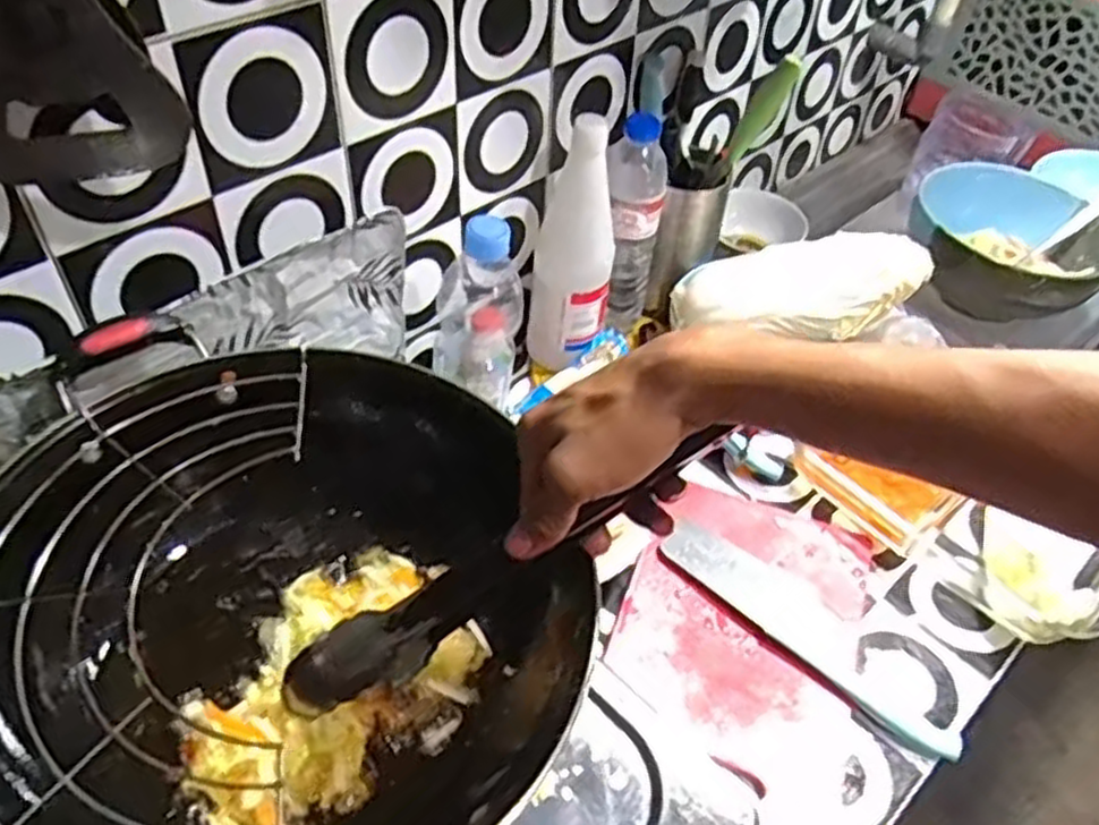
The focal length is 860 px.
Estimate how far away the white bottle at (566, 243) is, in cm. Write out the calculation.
Edge pixels: (596, 113), (555, 373)
Real span: about 23.1 cm
Span in pixels = sqrt((596 - 555)^2 + (373 - 113)^2) = 263 px
Distance = focal length * real span / span in pixels = 860 * 23.1 / 263 = 75.5 cm
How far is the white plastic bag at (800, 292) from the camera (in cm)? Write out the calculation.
Edge pixels: (674, 287), (923, 285)
Real span: about 22.4 cm
Span in pixels = sqrt((923 - 674)^2 + (287 - 285)^2) = 249 px
Distance = focal length * real span / span in pixels = 860 * 22.4 / 249 = 77.4 cm
